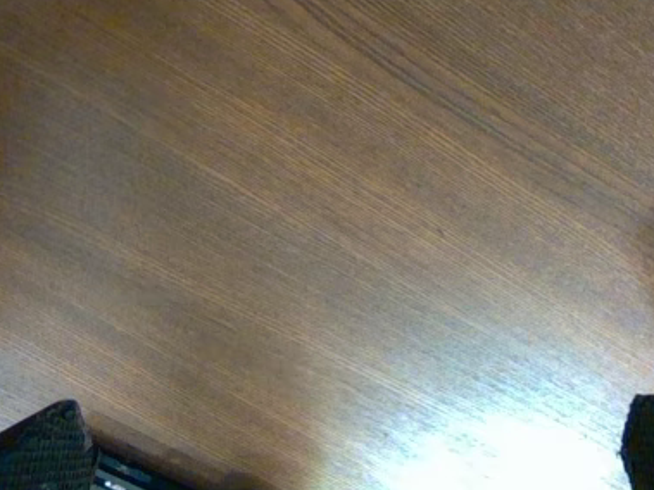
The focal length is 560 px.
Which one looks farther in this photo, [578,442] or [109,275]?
[578,442]

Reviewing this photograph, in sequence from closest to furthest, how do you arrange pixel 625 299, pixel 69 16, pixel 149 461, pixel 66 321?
pixel 69 16 < pixel 625 299 < pixel 66 321 < pixel 149 461

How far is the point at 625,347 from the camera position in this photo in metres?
0.376

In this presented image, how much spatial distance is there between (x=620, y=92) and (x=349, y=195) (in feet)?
0.574

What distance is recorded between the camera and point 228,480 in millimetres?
426

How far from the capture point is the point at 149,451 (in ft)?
1.378

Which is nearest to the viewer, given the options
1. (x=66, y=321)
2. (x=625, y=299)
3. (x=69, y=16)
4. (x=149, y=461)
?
(x=69, y=16)

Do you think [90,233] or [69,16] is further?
[90,233]

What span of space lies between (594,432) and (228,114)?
0.339m

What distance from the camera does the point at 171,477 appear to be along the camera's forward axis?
1.401ft

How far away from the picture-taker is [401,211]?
0.352m

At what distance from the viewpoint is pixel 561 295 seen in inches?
14.39

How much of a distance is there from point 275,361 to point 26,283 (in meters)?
0.171

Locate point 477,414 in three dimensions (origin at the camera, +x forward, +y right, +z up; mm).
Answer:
(399, 108, -122)

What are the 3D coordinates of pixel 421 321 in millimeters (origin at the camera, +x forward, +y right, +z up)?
(376, 65, -52)

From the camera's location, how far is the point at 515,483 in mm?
417

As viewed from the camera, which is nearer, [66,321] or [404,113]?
[404,113]

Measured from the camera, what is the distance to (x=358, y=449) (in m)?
0.412

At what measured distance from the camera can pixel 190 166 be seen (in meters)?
0.349

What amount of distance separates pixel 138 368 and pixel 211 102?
0.190 m

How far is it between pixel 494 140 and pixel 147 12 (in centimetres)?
21.5

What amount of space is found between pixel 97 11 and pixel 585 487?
0.465m

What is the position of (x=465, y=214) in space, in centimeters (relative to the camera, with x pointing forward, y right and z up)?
(35.0, 8.8, 1.9)
